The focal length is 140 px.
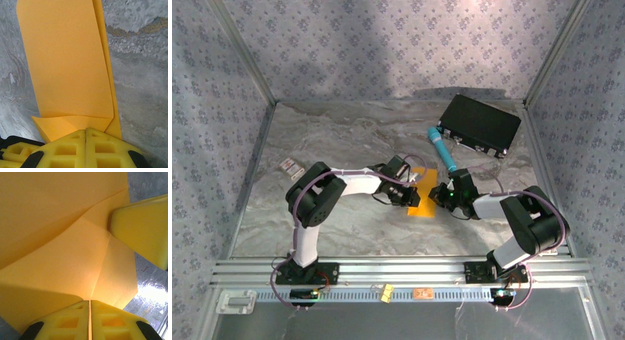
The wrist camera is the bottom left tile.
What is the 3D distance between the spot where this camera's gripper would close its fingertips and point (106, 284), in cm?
2.2

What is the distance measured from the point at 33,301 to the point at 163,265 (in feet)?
0.217

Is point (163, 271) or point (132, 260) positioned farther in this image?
point (163, 271)

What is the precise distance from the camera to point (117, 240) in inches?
3.90

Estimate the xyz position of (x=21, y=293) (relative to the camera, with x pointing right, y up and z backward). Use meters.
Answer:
(-0.028, -0.016, -0.062)

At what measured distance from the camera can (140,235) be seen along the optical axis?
72 millimetres

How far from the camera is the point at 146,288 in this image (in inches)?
6.12

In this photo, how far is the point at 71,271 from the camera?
0.258 ft

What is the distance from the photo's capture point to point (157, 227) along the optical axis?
6.5 centimetres

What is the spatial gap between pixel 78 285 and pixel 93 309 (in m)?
0.017

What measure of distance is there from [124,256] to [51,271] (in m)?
0.064

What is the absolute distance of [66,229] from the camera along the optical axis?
70mm

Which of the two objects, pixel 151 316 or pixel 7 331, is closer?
pixel 7 331

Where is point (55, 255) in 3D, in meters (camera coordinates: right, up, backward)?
(-0.014, 0.000, -0.069)

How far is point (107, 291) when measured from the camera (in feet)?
0.350

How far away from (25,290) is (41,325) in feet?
0.056

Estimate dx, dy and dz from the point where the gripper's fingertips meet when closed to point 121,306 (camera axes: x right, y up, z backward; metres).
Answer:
(0.031, -0.012, -0.033)

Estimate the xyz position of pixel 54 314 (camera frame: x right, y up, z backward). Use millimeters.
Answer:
(-15, -30, -71)

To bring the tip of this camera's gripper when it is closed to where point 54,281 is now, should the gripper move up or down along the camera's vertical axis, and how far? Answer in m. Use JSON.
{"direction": "up", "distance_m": 0.022}

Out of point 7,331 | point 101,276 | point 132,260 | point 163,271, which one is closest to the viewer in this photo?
point 7,331

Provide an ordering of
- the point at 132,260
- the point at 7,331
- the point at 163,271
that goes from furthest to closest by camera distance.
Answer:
the point at 163,271 > the point at 132,260 > the point at 7,331

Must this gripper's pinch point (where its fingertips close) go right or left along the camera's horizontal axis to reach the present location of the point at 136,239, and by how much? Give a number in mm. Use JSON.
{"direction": "right", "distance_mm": 25}

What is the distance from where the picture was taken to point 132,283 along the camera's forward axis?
0.425 ft

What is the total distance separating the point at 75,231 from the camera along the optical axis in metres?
0.074

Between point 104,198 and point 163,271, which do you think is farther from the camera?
point 163,271

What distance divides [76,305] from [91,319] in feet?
0.057

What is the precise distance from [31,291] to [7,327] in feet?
0.063
